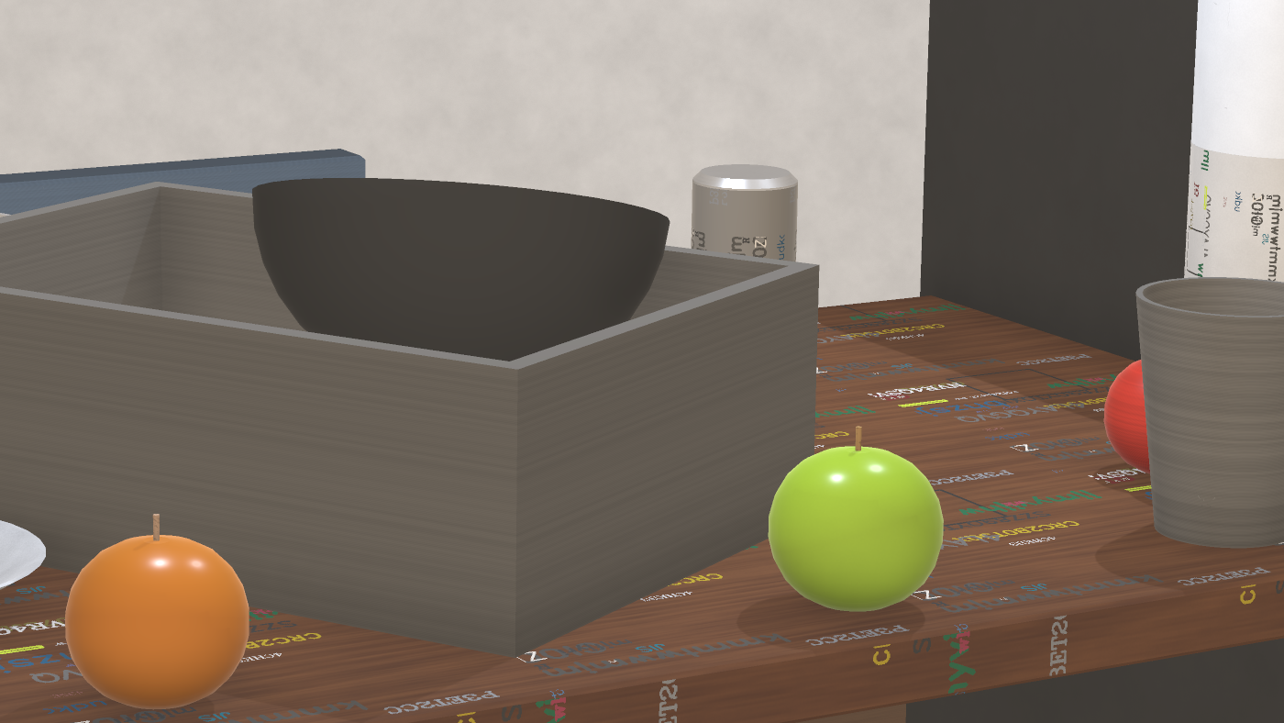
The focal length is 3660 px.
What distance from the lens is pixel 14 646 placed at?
149.1cm

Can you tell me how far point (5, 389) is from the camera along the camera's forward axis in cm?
159.8

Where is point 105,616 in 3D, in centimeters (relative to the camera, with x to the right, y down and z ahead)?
(-20.3, 9.6, 138.4)

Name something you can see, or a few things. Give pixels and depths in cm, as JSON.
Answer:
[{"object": "bowl", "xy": [455, 261], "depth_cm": 156.6}]

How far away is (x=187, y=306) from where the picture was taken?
1856 millimetres

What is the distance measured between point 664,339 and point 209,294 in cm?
36.7

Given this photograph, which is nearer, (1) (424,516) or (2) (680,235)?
(1) (424,516)

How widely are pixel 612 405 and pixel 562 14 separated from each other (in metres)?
2.772

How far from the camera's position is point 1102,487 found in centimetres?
176.9

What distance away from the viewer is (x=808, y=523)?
1529 mm

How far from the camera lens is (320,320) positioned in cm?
161.2

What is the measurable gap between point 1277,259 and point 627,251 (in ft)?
1.196

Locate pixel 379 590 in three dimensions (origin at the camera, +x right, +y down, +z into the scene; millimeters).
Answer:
(-109, 95, 1515)

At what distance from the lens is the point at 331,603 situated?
1.529 m

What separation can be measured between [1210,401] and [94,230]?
55.7 cm

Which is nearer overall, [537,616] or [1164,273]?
[537,616]

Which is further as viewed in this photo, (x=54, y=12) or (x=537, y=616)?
(x=54, y=12)

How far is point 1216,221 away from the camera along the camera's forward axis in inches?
70.80
